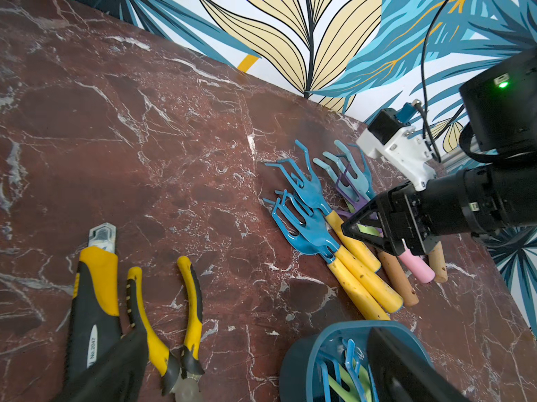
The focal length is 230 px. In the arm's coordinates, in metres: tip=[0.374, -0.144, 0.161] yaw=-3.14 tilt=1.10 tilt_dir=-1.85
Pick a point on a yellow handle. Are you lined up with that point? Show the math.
Yellow handle: pixel (388, 297)
Spot straight below the gripper: (181, 351)
Gap right in the picture: about 0.247 m
Gap up in the picture: about 0.059 m
Picture right, in the arm's axes = (cos(yaw), sin(yaw)) = (cos(-3.14), sin(-3.14)) = (-1.000, -0.002)
Picture up, in the arm's axes = (-sin(yaw), cos(yaw)) = (0.002, -1.000)
Move = gap right * picture right + gap up * picture up = 0.247 * (-1.000, -0.002) + 0.059 * (0.002, -1.000) = (-0.247, -0.059) m
Goal = tip + move = (0.374, -0.144) + (-0.247, -0.059) = (0.127, -0.203) m
Distance to move = sqrt((-0.247)^2 + (-0.059)^2) = 0.254 m
Lined up (within 0.02 m)? 0.254 >= 0.02, so no
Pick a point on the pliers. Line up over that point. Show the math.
Pliers: pixel (180, 374)
Spot straight below the gripper: (181, 351)
Gap right in the picture: about 0.002 m
Gap up in the picture: about -0.015 m
Picture right, in the arm's axes = (cos(yaw), sin(yaw)) = (cos(-3.14), sin(-3.14)) = (-1.000, -0.002)
Picture up, in the arm's axes = (-sin(yaw), cos(yaw)) = (0.002, -1.000)
Move = gap right * picture right + gap up * picture up = 0.002 * (-1.000, -0.002) + (-0.015) * (0.002, -1.000) = (-0.002, 0.015) m
Goal = tip + move = (0.374, -0.144) + (-0.002, 0.015) = (0.372, -0.129) m
Distance to move = sqrt((-0.002)^2 + 0.015^2) = 0.015 m
Lined up already (within 0.02 m)? 0.015 < 0.02, so yes
